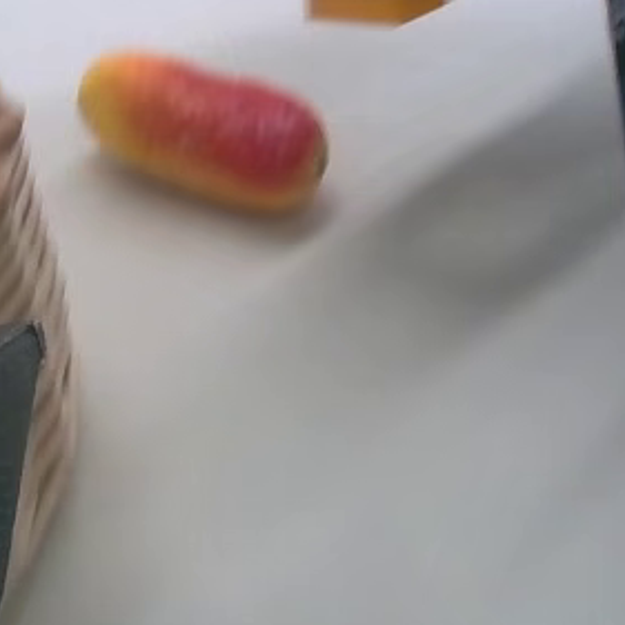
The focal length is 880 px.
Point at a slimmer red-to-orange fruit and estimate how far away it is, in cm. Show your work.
Location: (203, 132)
Edges: (180, 193), (220, 73)
Size in the image = sqrt((220 - 180)^2 + (193 - 73)^2) = 126 px
Physical size: about 4.8 cm
Distance from the camera = focal length * physical size / size in the image = 880 * 4.8 / 126 = 33.5 cm
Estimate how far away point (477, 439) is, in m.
0.232
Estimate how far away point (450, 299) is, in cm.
28.2
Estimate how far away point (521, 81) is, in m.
0.408
